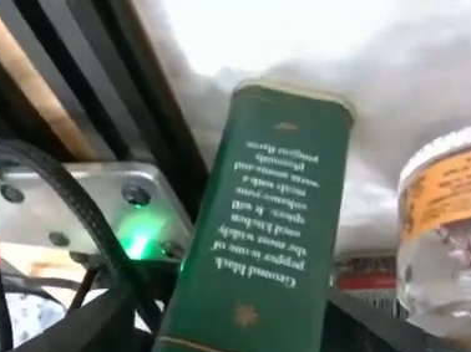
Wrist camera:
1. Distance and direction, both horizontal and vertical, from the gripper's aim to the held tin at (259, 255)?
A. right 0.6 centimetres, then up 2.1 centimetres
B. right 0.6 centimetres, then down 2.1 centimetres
A
